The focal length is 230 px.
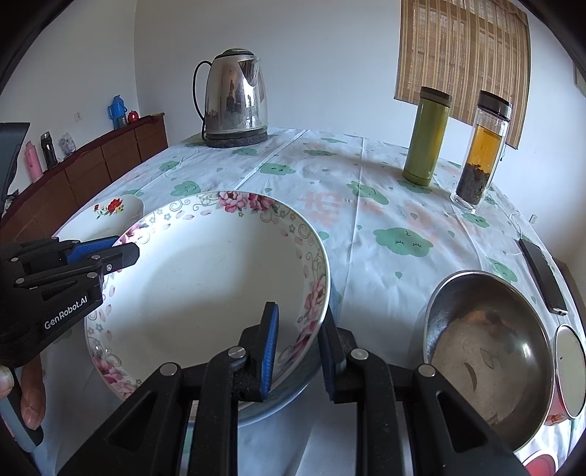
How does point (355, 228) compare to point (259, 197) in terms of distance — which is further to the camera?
point (355, 228)

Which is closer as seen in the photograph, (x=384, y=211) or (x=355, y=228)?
(x=355, y=228)

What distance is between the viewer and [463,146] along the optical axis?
123.8 cm

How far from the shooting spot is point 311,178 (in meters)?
0.332

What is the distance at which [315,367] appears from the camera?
0.345ft

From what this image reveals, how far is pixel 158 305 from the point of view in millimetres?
145

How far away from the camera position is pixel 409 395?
0.061m

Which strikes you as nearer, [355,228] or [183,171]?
[355,228]

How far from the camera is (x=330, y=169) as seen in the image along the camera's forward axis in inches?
14.36

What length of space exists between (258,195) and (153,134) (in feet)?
7.651

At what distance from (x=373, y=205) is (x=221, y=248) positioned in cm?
20.3

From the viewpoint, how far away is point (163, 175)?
350mm

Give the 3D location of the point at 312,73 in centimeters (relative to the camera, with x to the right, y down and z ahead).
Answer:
(12.1, -128.6, 123.6)

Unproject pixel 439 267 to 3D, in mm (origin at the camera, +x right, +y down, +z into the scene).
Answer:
(153, 16, 204)

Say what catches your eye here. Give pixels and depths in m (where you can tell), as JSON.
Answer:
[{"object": "green flask", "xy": [427, 137], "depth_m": 0.306}, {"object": "red-patterned cup", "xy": [570, 374]}, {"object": "big plate", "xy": [205, 278], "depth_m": 0.163}, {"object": "kettle", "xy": [236, 99], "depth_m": 0.410}, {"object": "table", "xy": [396, 227], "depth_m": 0.249}, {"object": "glass tea bottle", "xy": [480, 150]}]

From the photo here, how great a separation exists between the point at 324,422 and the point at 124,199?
335mm

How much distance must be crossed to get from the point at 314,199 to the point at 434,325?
21.2 cm

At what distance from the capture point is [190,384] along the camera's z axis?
6.3 centimetres
